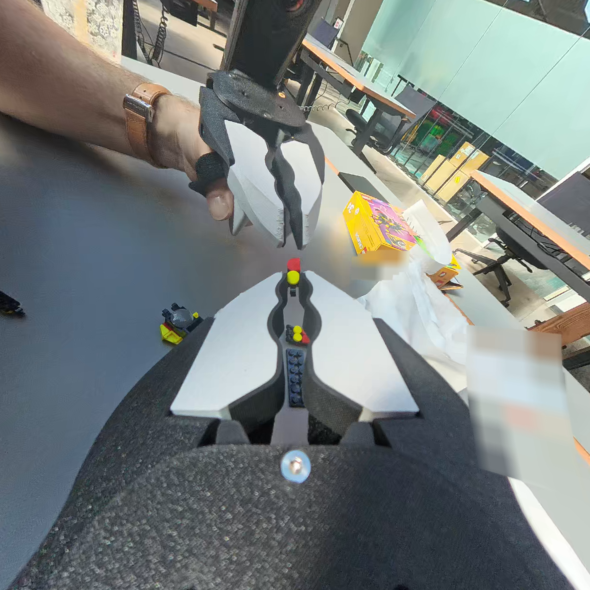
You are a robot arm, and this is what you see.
distance from camera to the grey dome at (178, 322)?
Answer: 18.0 centimeters
The dark blue studded plate at (295, 376) closer than the point at (433, 383)?
Answer: no
Report the depth value at the grey table at (96, 255).
Answer: 20.4 centimeters
Determine whether the yellow lego box at (376, 223) is positioned at a distance of less than 62 centimeters from the camera.
Answer: yes
how far away is the point at (32, 221) from the camera in this shot
Answer: 19.9 centimeters
Need to know the nearer one: the point at (305, 67) or the point at (5, 88).
Answer: the point at (5, 88)
